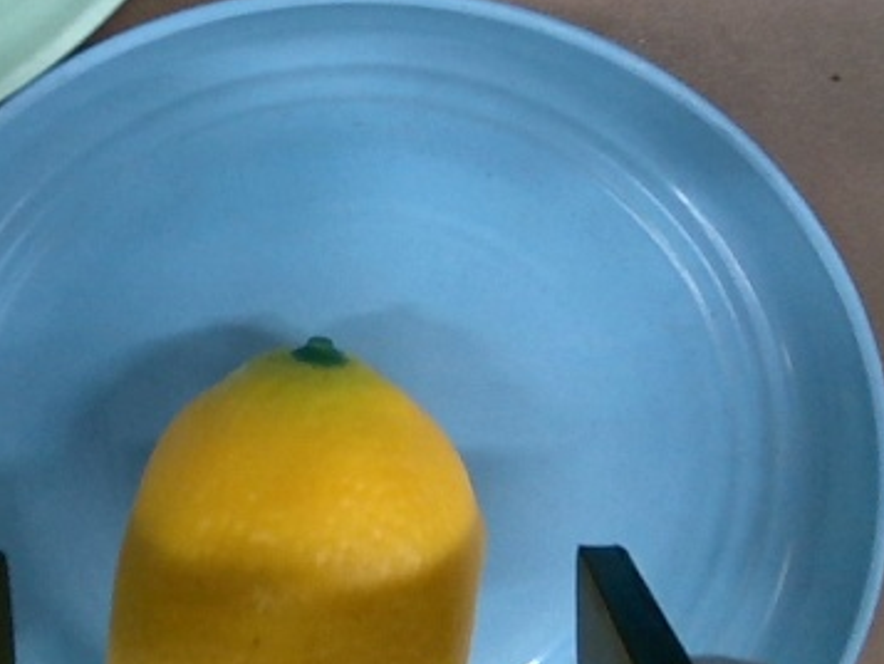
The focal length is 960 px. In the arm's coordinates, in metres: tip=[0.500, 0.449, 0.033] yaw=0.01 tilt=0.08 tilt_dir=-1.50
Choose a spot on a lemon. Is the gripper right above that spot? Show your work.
Lemon: pixel (298, 571)
Where the gripper would land: (294, 566)
Offset right in the picture ≈ 0.002 m
Offset up in the picture ≈ 0.016 m
Picture right, in the arm's axes = (cos(yaw), sin(yaw)) = (cos(0.01), sin(0.01)) = (1.000, 0.010)
Picture up, in the arm's axes = (-sin(yaw), cos(yaw)) = (-0.010, 1.000)
Move = offset right * picture right + offset up * picture up = 0.002 * (1.000, 0.010) + 0.016 * (-0.010, 1.000) = (0.002, 0.016) m
New position = tip + move = (0.500, 0.449) + (0.002, 0.016) = (0.502, 0.465) m
Length of the move = sqrt(0.002^2 + 0.016^2) = 0.016 m
Lined up (within 0.02 m)? 0.016 < 0.02, so yes
